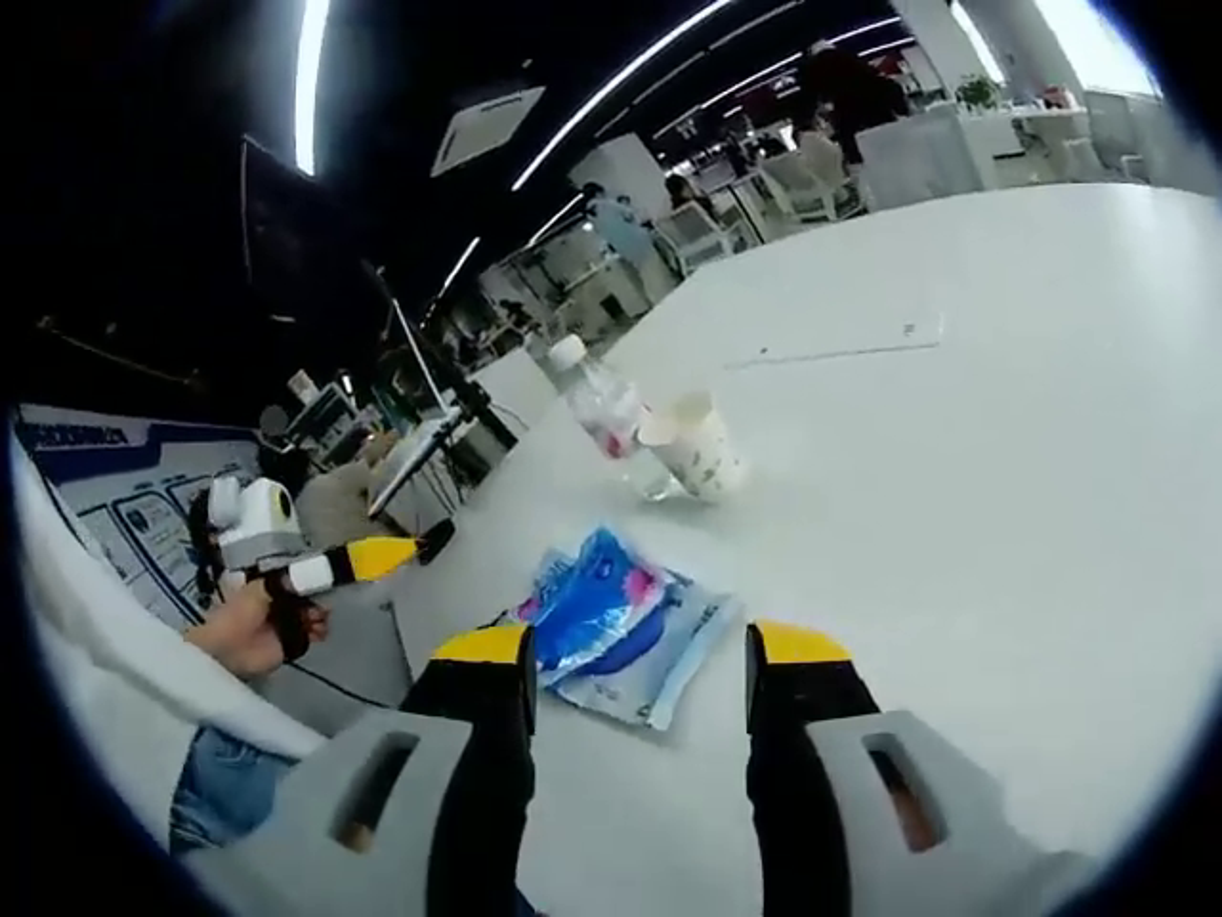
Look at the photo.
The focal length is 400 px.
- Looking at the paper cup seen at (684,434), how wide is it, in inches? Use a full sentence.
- The true width of the paper cup seen at (684,434) is 2 in.
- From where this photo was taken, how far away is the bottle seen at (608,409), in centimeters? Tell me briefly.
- The depth of the bottle seen at (608,409) is 34 cm.
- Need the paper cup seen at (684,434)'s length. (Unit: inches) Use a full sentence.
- A ruler laid along the paper cup seen at (684,434) would read about 4 in.
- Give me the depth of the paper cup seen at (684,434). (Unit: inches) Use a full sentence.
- From the viewpoint of this photo, the paper cup seen at (684,434) is 12 in away.
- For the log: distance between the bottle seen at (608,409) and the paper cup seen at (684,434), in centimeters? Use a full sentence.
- The real-world distance between the bottle seen at (608,409) and the paper cup seen at (684,434) is approximately 7 cm.
